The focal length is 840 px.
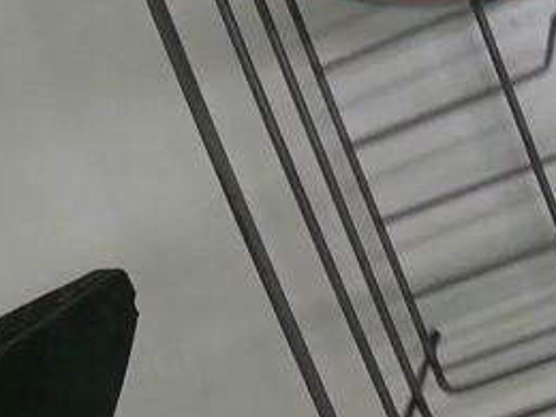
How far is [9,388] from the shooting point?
110mm

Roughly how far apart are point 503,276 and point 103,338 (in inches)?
8.49

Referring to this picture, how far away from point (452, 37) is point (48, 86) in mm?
161

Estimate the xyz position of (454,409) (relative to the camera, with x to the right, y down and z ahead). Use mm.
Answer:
(72, 82, 335)

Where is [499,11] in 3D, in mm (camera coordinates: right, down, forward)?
(84, -75, 309)

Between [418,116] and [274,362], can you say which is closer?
[418,116]

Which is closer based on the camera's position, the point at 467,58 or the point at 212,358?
the point at 467,58

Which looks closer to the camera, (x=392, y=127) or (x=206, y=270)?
(x=392, y=127)

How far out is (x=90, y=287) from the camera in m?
0.139

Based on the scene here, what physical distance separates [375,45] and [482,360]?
0.132m

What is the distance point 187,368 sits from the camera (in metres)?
0.355

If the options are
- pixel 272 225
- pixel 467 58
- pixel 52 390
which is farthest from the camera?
pixel 272 225

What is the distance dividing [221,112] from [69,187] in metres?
0.070

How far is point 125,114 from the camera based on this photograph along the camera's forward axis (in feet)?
1.129

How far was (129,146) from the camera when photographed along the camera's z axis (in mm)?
346

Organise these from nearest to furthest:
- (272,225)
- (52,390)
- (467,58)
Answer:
(52,390) < (467,58) < (272,225)

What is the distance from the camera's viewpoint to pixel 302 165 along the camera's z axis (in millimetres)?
332

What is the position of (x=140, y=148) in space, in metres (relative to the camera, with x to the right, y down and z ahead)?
(-0.054, -0.024, 0.345)

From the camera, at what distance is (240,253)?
1.126ft

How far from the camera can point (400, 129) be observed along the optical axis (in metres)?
0.323

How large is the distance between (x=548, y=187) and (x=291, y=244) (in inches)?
4.09

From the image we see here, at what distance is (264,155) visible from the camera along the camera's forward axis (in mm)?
335
